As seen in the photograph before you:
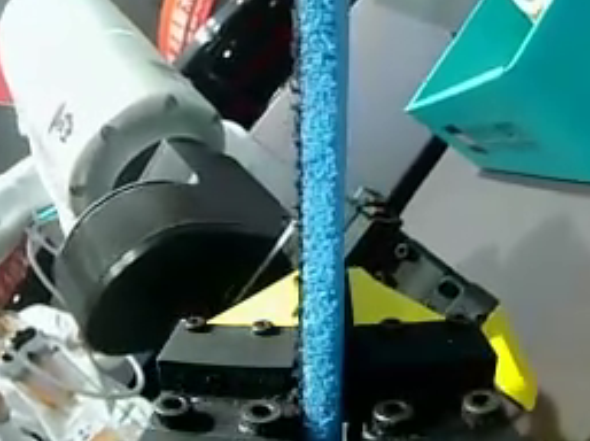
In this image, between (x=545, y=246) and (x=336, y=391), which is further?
(x=545, y=246)

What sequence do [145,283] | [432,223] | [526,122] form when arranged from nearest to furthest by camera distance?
[145,283] → [526,122] → [432,223]

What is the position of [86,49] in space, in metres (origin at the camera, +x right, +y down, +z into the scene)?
(-0.117, -0.088, 0.240)

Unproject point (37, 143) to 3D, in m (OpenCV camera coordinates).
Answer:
(-0.145, -0.036, 0.245)

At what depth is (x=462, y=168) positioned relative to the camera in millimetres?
741

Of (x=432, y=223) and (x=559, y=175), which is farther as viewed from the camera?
(x=432, y=223)

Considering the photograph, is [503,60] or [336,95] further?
[503,60]

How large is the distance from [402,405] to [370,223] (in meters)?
0.102

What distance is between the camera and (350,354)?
8.5 cm

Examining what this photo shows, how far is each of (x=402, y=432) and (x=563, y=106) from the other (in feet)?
0.952

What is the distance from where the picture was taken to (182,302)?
0.173 meters

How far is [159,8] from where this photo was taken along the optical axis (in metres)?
6.386

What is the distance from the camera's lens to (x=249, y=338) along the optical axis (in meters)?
0.091

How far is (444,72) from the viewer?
0.630 meters

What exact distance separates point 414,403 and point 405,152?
102.21 inches

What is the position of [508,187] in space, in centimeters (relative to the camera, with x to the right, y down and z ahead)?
(24.6, -3.0, 52.8)

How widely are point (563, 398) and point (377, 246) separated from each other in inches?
7.32

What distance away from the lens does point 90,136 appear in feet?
0.699

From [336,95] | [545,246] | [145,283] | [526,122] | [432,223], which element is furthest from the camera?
[432,223]

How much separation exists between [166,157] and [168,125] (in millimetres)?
32

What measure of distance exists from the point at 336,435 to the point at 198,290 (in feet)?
0.347

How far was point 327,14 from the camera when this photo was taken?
0.060m

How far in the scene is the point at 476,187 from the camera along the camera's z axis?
631 mm
